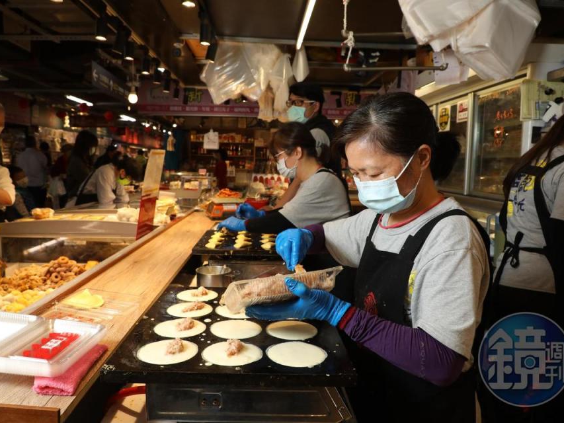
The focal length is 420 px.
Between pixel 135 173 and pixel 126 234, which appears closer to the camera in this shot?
pixel 126 234

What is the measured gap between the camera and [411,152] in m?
1.45

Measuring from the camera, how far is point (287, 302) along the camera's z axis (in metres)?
1.41

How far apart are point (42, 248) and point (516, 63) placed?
3.53m

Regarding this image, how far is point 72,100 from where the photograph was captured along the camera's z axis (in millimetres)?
10220

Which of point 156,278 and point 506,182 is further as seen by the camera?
point 506,182

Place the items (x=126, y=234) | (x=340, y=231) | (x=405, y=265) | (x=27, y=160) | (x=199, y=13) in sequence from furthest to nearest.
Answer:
1. (x=27, y=160)
2. (x=199, y=13)
3. (x=126, y=234)
4. (x=340, y=231)
5. (x=405, y=265)

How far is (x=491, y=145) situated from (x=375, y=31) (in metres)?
1.96

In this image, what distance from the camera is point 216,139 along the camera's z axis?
953 cm

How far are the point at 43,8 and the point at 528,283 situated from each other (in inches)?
246

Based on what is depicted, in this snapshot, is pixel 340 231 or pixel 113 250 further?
pixel 113 250

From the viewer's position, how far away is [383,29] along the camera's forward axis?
471cm

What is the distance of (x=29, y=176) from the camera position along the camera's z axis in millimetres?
9232

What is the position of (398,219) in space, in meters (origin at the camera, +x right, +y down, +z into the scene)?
(0.45, 0.03, 1.64)

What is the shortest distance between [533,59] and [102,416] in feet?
14.2

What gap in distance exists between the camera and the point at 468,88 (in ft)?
17.4

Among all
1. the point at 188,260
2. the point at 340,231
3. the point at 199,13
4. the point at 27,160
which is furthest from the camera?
the point at 27,160

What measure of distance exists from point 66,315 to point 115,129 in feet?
51.7

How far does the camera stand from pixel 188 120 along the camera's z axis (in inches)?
557

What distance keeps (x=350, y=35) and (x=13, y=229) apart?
2.86 m

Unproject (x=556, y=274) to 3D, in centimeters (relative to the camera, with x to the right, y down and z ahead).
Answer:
(169, 39, 264)

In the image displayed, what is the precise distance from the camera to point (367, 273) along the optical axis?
167 cm

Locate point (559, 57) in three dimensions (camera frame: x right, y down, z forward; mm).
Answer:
(2517, -1398, 3903)
